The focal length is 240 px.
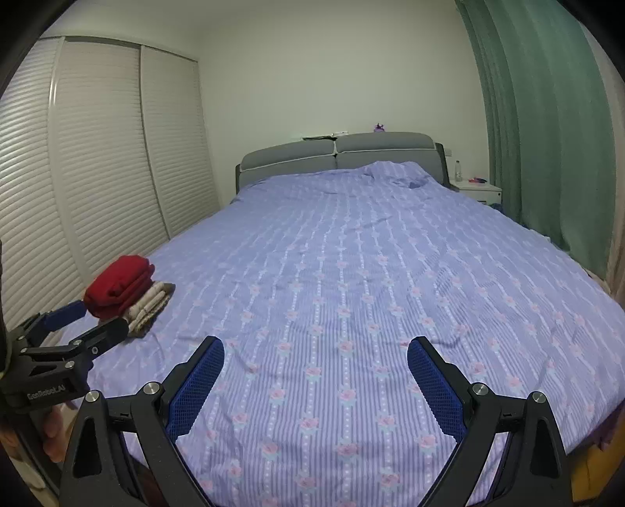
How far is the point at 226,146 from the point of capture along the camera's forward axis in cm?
221.5

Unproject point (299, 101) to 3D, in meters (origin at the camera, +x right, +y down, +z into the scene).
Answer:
(-0.147, -1.601, 1.918)

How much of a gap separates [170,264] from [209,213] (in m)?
1.748

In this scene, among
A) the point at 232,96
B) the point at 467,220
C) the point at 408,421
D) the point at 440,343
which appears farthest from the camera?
the point at 232,96

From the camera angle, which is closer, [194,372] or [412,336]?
[194,372]

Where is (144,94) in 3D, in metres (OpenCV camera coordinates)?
(-1.415, -1.440, 1.223)

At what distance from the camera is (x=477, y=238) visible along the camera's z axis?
2.029 feet

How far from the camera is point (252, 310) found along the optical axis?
499 millimetres

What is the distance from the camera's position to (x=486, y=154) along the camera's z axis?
1749mm

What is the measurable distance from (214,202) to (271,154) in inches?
35.51

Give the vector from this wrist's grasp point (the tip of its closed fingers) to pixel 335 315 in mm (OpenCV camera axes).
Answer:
(37, 54, 323)

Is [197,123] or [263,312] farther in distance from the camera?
[197,123]

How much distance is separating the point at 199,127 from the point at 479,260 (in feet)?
8.815

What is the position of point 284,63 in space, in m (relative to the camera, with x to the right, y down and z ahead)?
(-0.298, -2.024, 1.739)

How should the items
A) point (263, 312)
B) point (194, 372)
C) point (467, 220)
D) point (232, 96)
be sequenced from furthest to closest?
point (232, 96)
point (467, 220)
point (263, 312)
point (194, 372)

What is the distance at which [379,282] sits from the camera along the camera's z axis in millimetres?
520

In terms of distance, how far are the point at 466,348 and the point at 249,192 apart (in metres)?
1.790

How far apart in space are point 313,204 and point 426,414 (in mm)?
1079

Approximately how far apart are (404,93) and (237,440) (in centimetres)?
253.2

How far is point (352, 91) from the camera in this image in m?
1.796

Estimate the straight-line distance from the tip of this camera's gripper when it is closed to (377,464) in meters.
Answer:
0.234

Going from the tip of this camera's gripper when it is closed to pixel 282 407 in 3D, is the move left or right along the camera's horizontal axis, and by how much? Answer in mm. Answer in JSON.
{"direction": "left", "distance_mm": 48}

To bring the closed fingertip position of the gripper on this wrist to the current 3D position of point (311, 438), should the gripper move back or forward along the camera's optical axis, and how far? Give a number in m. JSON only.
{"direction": "forward", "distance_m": 0.130}

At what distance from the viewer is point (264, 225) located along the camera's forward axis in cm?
100.7

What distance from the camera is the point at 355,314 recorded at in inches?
17.62

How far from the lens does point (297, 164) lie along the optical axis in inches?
76.37

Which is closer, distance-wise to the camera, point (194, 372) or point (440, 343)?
point (194, 372)
